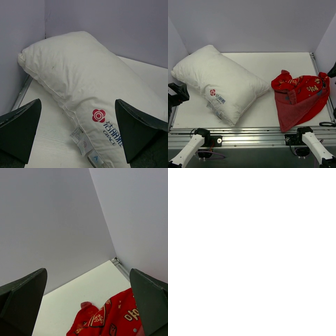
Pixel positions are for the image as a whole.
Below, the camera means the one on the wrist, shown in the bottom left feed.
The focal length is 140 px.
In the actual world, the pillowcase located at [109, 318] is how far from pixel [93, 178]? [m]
Around 0.644m.

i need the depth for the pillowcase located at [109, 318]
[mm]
Around 549mm.

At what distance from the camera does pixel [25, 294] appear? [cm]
Around 10.3cm.

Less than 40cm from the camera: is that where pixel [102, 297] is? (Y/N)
N.

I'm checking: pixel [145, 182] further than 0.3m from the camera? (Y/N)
Y.

